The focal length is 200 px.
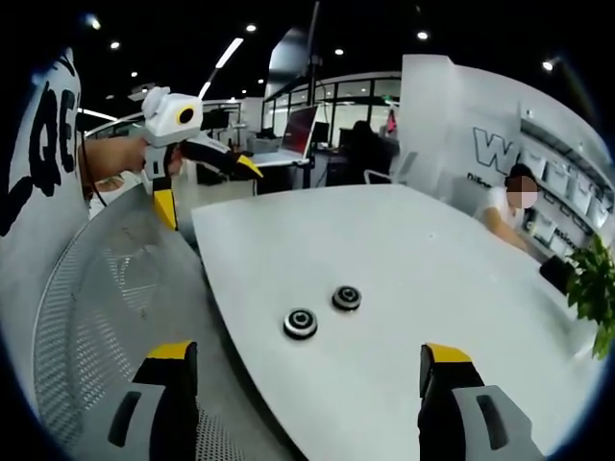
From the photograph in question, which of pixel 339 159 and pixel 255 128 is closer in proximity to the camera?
pixel 339 159

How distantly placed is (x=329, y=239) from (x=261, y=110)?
5.04 metres

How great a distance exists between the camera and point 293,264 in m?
0.37

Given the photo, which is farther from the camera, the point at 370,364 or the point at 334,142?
the point at 334,142

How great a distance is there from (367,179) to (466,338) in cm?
177.4

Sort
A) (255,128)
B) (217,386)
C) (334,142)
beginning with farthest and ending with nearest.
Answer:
(255,128) > (334,142) > (217,386)

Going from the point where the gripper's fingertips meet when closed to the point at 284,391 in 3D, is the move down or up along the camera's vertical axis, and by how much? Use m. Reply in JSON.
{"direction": "down", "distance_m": 0.095}

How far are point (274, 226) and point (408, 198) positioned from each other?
727 millimetres

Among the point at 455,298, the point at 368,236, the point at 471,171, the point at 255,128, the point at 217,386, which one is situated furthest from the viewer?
the point at 255,128

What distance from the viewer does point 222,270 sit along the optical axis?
1.102ft

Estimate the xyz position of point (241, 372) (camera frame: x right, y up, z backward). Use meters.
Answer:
(-0.080, -0.150, -0.198)

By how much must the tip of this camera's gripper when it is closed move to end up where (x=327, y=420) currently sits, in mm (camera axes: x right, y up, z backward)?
(14, -116, -25)

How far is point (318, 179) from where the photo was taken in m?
2.14

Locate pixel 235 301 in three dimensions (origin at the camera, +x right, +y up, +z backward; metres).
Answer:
(-0.109, -0.083, -0.282)

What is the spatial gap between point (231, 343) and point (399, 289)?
288mm

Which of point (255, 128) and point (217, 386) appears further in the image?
point (255, 128)

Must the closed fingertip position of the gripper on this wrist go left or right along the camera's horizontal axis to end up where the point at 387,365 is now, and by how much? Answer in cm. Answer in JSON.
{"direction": "right", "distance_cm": 9.4}

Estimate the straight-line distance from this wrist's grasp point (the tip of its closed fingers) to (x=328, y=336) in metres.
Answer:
0.14

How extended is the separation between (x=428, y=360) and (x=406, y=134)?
2652mm

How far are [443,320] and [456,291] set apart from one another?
0.355 ft

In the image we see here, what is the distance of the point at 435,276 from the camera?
14.90 inches

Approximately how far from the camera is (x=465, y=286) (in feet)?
1.16

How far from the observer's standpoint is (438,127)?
1.71 m

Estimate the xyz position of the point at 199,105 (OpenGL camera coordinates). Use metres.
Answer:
(-0.143, 0.183, -0.189)

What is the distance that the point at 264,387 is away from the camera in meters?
0.18

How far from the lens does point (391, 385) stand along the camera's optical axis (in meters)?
0.18

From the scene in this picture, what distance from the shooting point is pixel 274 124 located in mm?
4355
